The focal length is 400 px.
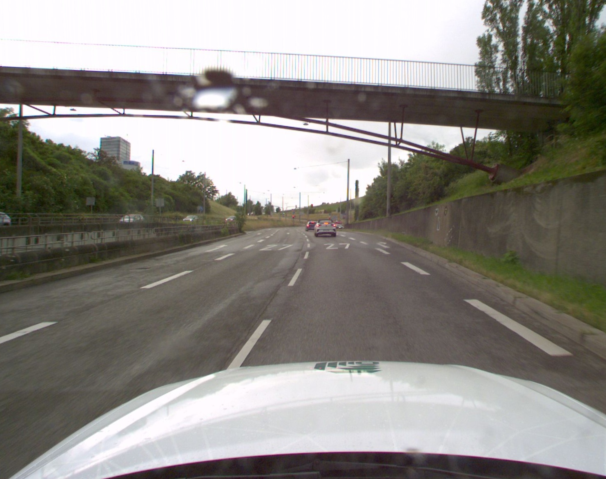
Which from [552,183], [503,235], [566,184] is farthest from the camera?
[503,235]

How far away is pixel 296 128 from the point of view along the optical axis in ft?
64.5

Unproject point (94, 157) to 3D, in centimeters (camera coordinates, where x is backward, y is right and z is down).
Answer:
(-6693, -3315, -1321)

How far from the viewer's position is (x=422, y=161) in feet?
105

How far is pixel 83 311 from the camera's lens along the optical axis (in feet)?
23.9

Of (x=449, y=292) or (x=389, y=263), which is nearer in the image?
(x=449, y=292)

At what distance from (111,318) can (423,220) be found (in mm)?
18579

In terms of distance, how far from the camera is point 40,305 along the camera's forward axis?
7989 millimetres

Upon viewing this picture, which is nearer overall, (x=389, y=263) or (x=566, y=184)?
(x=566, y=184)

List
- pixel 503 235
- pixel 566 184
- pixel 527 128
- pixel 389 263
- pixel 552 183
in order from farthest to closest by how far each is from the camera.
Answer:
pixel 527 128 → pixel 389 263 → pixel 503 235 → pixel 552 183 → pixel 566 184

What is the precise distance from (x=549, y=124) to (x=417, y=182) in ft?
37.1

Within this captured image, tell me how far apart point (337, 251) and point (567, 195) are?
10.8 metres

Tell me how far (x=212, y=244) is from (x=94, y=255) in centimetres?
1143

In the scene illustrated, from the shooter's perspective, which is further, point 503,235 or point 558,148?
point 558,148

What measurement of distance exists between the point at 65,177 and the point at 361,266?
1751 inches

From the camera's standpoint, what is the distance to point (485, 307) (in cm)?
632

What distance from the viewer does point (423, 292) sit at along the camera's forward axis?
7663mm

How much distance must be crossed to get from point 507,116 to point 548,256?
12560 mm

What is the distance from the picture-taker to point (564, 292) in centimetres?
581

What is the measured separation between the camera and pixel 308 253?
16981mm

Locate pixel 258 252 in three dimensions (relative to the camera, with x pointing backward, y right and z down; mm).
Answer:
(-17914, -1855, 539)

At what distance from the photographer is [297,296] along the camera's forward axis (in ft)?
25.6

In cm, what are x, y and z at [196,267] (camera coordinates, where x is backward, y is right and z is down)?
(-1304, -327, 84)
